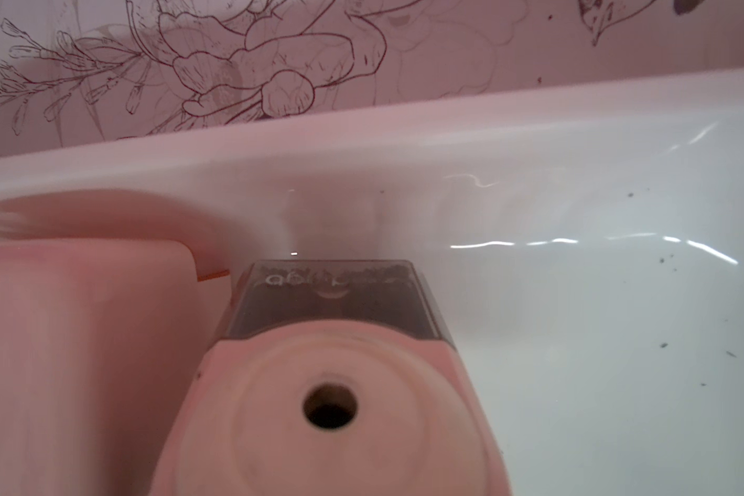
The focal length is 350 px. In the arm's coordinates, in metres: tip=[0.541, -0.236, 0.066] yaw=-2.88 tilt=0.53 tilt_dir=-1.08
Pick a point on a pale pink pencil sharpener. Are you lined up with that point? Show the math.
Pale pink pencil sharpener: at (273, 473)
Where the gripper would land: (347, 396)
Error right in the image ≈ -0.002 m
Error up in the image ≈ 0.018 m (measured in the arm's xy plane; from this camera angle, the point appears below the landing spot)
Image right, in the arm's axes = (cos(yaw), sin(yaw)) = (cos(-2.88), sin(-2.88)) = (-0.966, -0.259)
Image up, in the arm's axes = (-sin(yaw), cos(yaw)) = (0.259, -0.966)
Move = error right · image right + error up · image up = -0.002 · (-0.966, -0.259) + 0.018 · (0.259, -0.966) = (0.007, -0.017) m
Goal = tip + move = (0.541, -0.236) + (0.007, -0.017) = (0.548, -0.253) m
Distance to move = √(0.007² + (-0.017)²) = 0.018 m
Lined up (within 0.02 m)? 0.018 < 0.02, so yes
